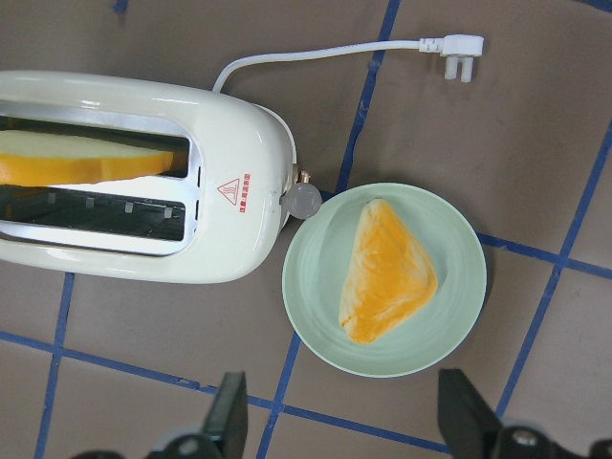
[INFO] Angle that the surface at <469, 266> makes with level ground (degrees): 35°
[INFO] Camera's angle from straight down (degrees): 11°
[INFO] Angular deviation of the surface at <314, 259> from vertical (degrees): 75°
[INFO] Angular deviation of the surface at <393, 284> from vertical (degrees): 84°
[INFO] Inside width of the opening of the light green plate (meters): 0.189 m
